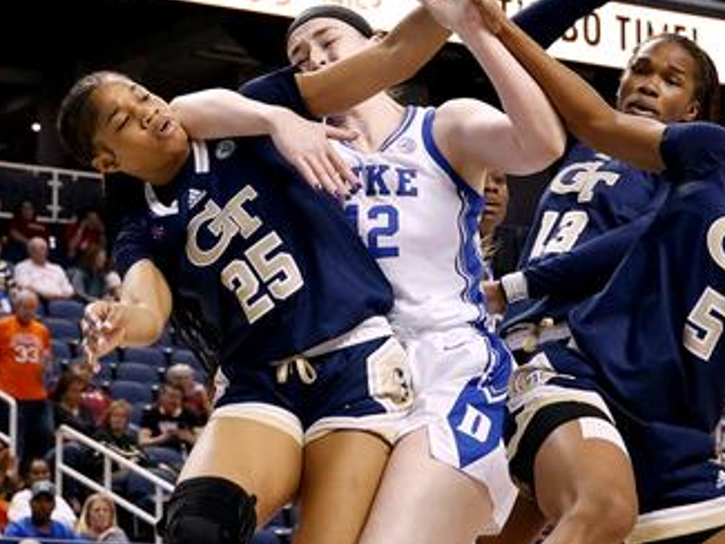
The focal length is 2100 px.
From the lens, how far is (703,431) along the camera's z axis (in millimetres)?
5197

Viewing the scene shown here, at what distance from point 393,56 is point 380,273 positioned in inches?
20.4

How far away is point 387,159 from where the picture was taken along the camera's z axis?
5176 mm

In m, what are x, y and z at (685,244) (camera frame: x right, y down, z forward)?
(0.82, -0.07, 5.27)

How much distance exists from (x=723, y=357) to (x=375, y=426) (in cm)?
96

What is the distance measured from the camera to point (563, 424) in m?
4.91

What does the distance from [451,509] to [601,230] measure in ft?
4.62

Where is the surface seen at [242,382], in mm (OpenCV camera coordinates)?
(-285, 262, 4994)

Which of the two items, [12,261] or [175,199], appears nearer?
[175,199]

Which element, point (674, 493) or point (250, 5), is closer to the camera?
point (674, 493)

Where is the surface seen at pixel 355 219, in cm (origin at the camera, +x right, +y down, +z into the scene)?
(-2, -13, 509)

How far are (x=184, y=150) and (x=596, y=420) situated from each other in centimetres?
118

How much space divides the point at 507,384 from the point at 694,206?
0.70m

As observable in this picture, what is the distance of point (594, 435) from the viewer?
15.9 ft

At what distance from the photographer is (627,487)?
4.79 m

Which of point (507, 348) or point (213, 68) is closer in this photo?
point (507, 348)

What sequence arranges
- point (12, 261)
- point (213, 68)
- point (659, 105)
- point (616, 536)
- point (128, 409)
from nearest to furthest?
point (616, 536) → point (659, 105) → point (128, 409) → point (12, 261) → point (213, 68)

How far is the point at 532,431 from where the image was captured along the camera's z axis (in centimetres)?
498

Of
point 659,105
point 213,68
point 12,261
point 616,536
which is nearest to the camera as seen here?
point 616,536

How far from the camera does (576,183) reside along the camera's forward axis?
6.05 metres

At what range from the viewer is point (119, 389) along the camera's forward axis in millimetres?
16075

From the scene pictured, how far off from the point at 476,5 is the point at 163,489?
954cm

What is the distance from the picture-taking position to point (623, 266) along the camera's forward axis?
212 inches
